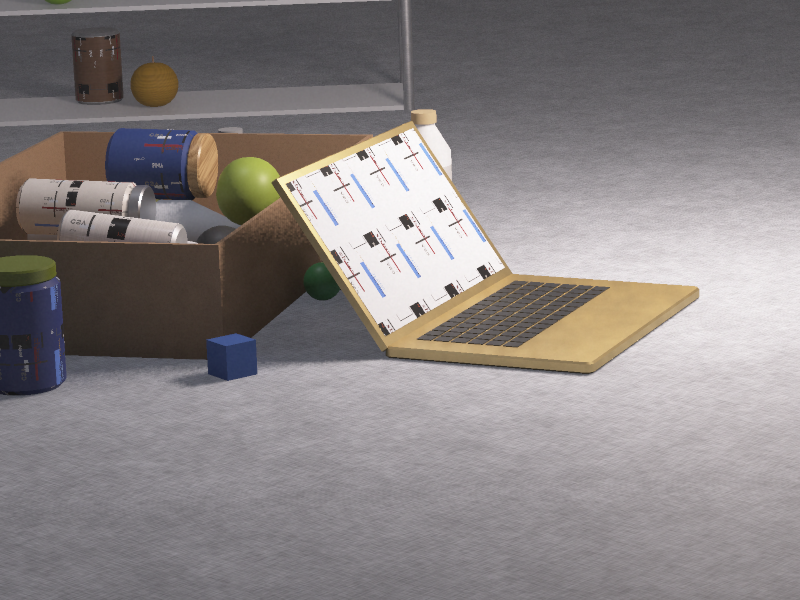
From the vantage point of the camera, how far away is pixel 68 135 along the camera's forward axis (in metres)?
3.56

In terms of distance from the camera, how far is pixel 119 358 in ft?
9.68

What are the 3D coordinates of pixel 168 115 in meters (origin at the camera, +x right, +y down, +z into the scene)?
(-0.346, -0.276, 4.305)

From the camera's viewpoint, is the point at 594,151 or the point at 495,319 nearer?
the point at 495,319

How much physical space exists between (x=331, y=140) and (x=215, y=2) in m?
0.86

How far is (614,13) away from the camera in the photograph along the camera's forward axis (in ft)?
17.07

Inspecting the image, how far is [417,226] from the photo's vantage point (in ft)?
10.14

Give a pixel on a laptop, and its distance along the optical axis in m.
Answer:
(453, 269), 3.101 m

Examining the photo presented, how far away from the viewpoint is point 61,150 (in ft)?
11.66

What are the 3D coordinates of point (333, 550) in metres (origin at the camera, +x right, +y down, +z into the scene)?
(-0.054, 0.203, 2.331)

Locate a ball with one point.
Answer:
(320,282)

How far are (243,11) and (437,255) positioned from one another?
7.856 ft

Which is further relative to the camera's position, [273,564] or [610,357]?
[610,357]

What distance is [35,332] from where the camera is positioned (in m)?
2.81

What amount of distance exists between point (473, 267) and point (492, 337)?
22.5cm

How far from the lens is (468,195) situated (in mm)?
3683

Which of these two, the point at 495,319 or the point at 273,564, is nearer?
the point at 273,564

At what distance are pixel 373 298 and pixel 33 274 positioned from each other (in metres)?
0.36

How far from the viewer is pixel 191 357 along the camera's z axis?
115.61 inches
